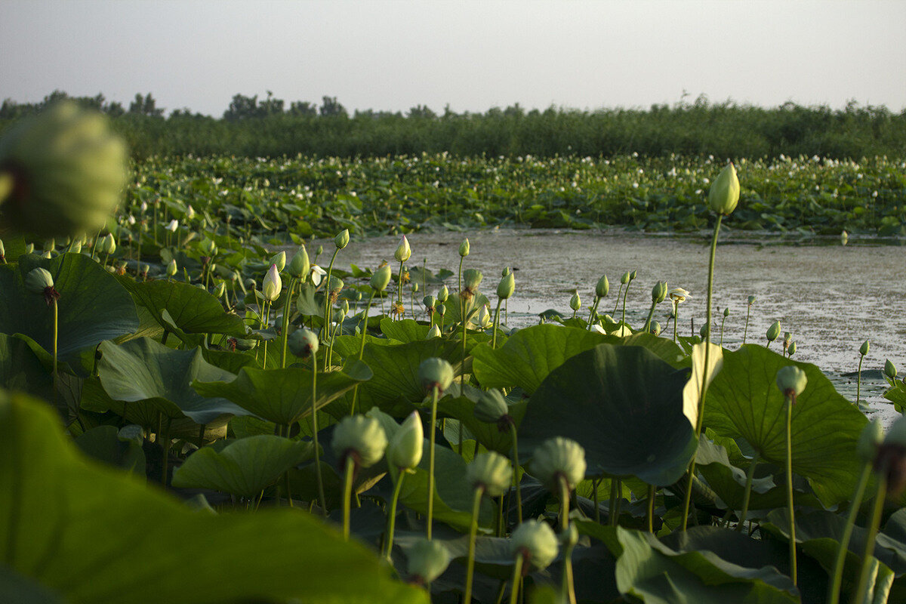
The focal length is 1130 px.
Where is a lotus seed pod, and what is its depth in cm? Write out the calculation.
Position in the image: (359, 440)
Edges: (334, 430), (385, 449)
Size in pixels = √((385 − 334)² + (449 − 430)²) = 54 px
Real size ≈ 8.9 cm
Distance from the camera = focal length × real size ÷ size in pixels = 1130 × 8.9 ÷ 54 = 186.2 cm
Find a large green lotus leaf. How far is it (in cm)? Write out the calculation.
Position in the image: (282, 390)
Edges: (198, 392), (370, 377)
Size in pixels = √((370 − 198)² + (392 − 377)²) = 173 px
Real size ≈ 40.0 cm
Distance from the camera = focal length × real size ÷ size in pixels = 1130 × 40.0 ÷ 173 = 261.3 cm
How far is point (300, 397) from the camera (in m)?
2.615
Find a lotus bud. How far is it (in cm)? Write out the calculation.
Position in the image: (407, 444)
Edges: (399, 468), (417, 411)
Size in pixels = √((417 − 399)² + (468 − 411)²) = 60 px
Real size ≈ 10.2 cm
Distance from the camera = focal length × real size ÷ size in pixels = 1130 × 10.2 ÷ 60 = 192.1 cm
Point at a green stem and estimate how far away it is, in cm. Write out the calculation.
Position in the image: (430, 463)
Edges: (429, 540), (436, 386)
Size in pixels = √((436 − 429)² + (540 − 386)²) = 154 px
Real size ≈ 27.7 cm
Distance from the camera = focal length × real size ÷ size in pixels = 1130 × 27.7 ÷ 154 = 203.3 cm
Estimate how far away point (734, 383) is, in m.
2.711
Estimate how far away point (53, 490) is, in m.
1.395
